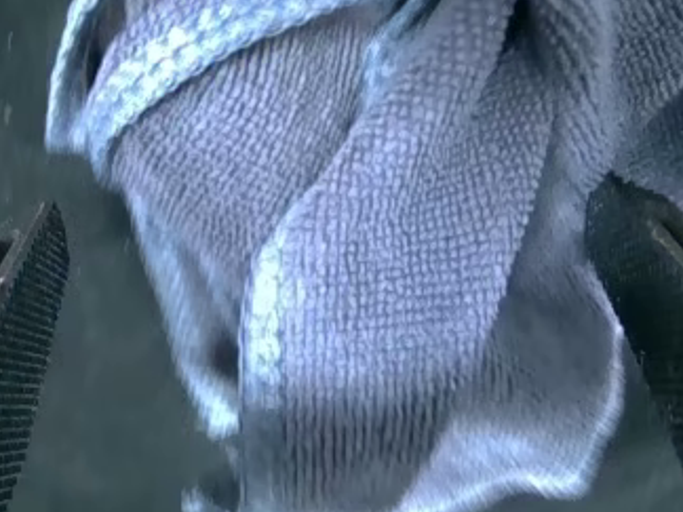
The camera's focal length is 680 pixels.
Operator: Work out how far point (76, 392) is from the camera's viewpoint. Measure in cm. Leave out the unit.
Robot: 15.8
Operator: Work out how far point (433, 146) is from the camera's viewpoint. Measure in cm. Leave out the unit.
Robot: 9.9
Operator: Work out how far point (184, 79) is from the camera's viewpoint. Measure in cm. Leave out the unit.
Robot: 9.8
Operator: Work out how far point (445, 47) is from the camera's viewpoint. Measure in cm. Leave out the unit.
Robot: 9.7
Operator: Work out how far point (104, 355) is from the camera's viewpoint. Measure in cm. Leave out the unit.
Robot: 15.4
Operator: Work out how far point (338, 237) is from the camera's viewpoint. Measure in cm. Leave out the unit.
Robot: 9.8
